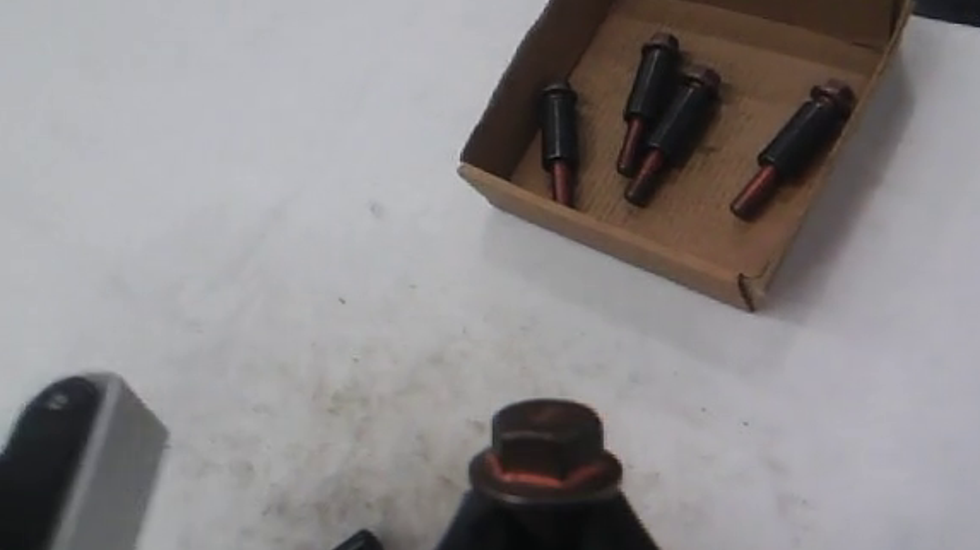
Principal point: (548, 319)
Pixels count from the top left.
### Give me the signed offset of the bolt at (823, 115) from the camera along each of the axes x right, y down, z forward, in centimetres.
(12.3, -8.9, 37.4)

